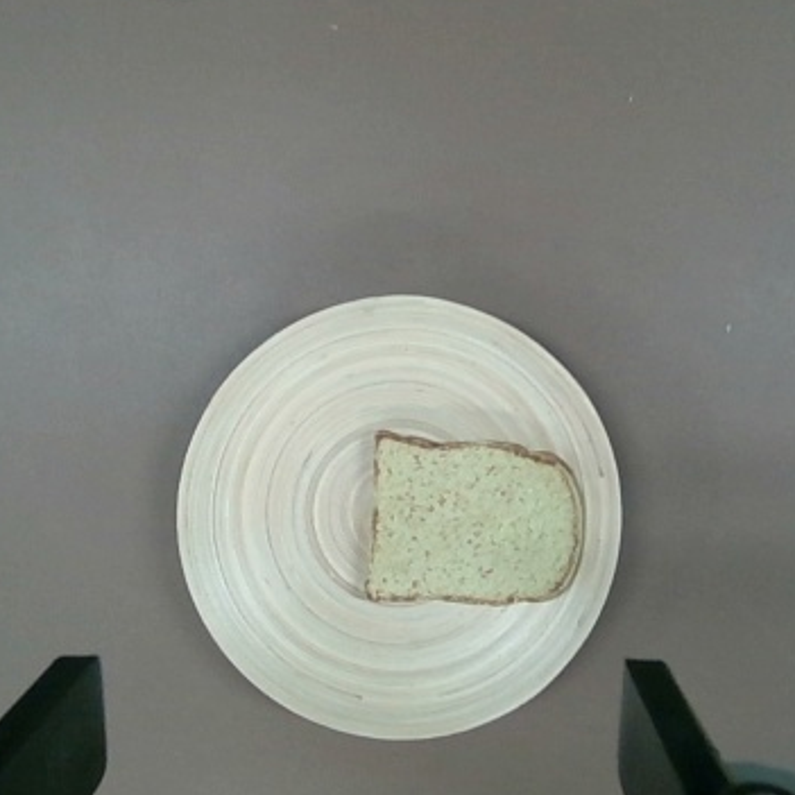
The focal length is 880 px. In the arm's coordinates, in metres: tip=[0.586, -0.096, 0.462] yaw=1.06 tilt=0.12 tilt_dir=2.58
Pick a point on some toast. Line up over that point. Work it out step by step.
Toast: at (474, 519)
Going straight down, the gripper lands at: (400, 489)
Offset right in the image ≈ 0.050 m
Offset up in the image ≈ -0.021 m
Image right, in the arm's axes = (cos(yaw), sin(yaw)) = (cos(1.06), sin(1.06)) = (0.489, 0.872)
Image up, in the arm's axes = (-sin(yaw), cos(yaw)) = (-0.872, 0.489)
Move = offset right × image right + offset up × image up = 0.050 × (0.489, 0.872) + (-0.021) × (-0.872, 0.489) = (0.043, 0.033) m
Target = tip + move = (0.586, -0.096) + (0.043, 0.033) = (0.629, -0.063) m
Distance to move = √(0.043² + 0.033²) = 0.054 m
Lined up to begin with (within 0.02 m)? 0.054 ≥ 0.02, so no
